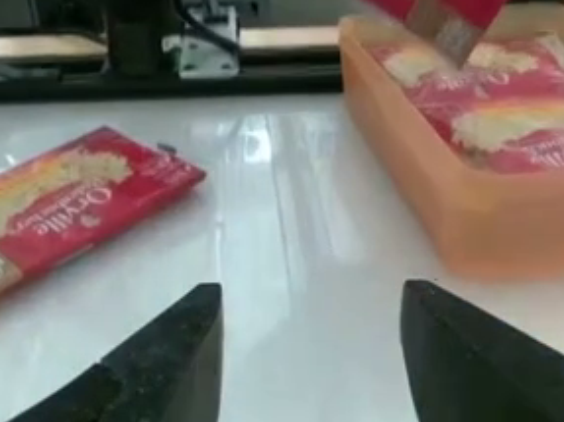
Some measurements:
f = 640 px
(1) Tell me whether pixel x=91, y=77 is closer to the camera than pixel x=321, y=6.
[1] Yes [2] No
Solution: [1] Yes
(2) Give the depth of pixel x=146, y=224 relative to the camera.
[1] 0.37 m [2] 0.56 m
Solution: [1] 0.37 m
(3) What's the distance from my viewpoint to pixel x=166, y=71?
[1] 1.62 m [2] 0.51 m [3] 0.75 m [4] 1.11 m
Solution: [2] 0.51 m
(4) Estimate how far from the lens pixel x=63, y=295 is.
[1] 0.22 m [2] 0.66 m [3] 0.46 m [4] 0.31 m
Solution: [4] 0.31 m
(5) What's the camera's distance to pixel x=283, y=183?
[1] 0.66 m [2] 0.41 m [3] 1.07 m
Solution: [2] 0.41 m
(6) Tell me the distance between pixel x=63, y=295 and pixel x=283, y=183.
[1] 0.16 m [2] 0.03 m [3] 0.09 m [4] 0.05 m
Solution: [1] 0.16 m
